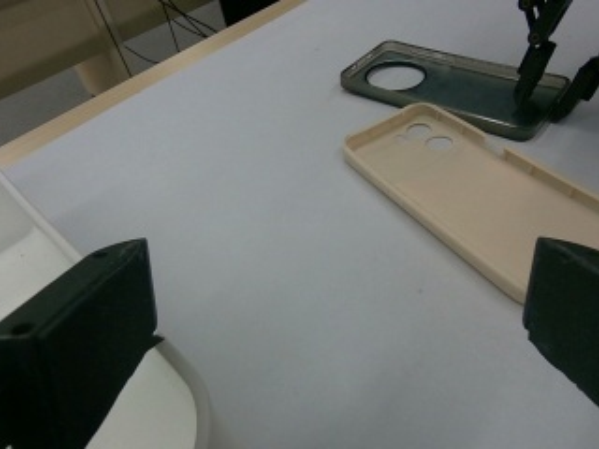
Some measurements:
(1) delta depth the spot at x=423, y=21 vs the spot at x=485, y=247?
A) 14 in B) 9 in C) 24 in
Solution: B)
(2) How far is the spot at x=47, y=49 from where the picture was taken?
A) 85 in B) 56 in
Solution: B)
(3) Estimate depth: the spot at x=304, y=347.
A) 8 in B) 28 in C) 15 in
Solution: A)
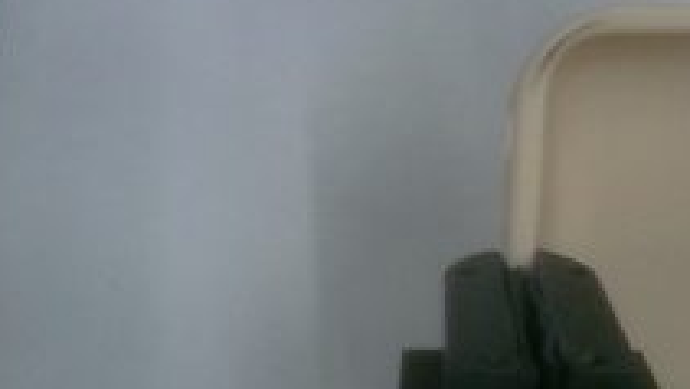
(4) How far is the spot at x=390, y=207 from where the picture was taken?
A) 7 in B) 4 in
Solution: A)
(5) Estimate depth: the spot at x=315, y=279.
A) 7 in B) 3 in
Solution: A)
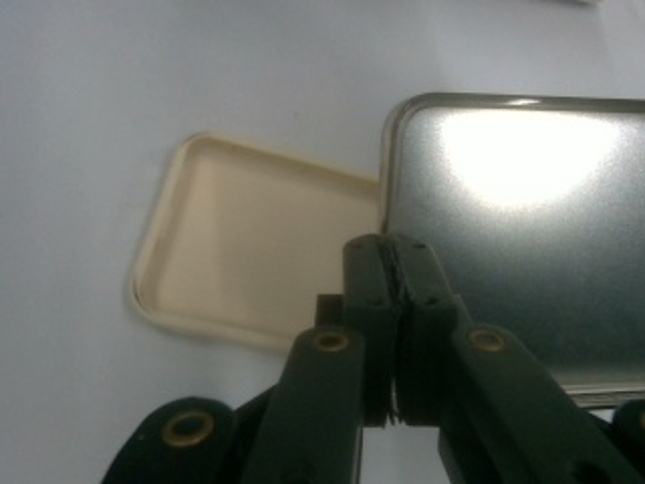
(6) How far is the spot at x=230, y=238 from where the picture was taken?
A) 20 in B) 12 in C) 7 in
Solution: C)
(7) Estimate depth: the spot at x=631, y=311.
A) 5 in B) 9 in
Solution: A)
